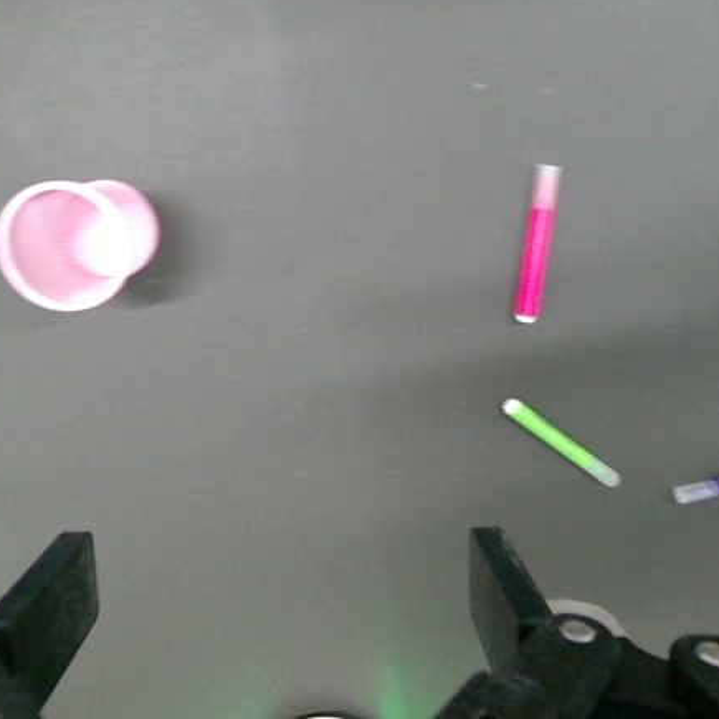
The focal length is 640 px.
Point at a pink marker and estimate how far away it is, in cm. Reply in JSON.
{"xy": [546, 180], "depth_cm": 52.7}
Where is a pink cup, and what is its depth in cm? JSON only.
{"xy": [73, 240], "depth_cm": 52.7}
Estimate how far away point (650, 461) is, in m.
0.598
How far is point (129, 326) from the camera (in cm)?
55.5
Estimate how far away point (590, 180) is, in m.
0.531
